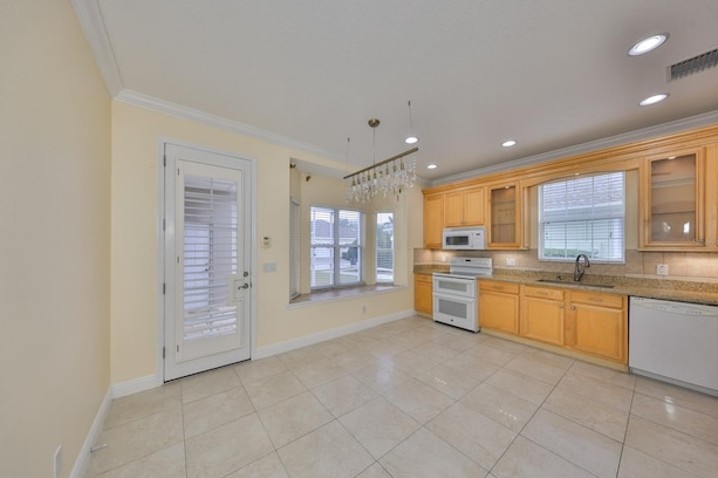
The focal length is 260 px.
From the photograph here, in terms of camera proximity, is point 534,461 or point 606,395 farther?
point 606,395

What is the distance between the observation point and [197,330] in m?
2.69

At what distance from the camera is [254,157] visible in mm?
3078

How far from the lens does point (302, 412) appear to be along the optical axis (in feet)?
6.89

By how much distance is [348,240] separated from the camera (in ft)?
15.9

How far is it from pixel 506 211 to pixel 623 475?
3245 mm

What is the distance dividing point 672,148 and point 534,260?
6.19ft

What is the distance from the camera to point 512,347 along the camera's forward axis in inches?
136

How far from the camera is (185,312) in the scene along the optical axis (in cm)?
263

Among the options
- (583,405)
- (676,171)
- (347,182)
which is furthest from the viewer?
(347,182)

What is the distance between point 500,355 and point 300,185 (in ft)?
12.2

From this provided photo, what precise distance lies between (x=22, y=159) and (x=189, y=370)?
7.74ft

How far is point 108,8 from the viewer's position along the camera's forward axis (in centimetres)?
155

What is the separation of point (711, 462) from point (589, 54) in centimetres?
283

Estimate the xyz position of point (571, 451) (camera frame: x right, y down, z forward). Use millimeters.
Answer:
(1425, 1433, 1698)

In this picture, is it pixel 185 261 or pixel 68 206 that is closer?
pixel 68 206

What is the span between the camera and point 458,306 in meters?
4.17

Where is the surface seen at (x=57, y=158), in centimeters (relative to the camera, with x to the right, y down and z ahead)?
(-159, -42, 137)

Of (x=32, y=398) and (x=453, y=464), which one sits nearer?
(x=32, y=398)

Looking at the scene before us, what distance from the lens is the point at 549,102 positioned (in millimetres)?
2465

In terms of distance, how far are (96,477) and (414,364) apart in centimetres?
262

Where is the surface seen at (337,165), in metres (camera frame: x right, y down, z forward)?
(-0.32, -1.11, 3.93)

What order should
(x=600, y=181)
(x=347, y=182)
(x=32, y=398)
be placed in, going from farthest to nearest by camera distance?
(x=347, y=182), (x=600, y=181), (x=32, y=398)
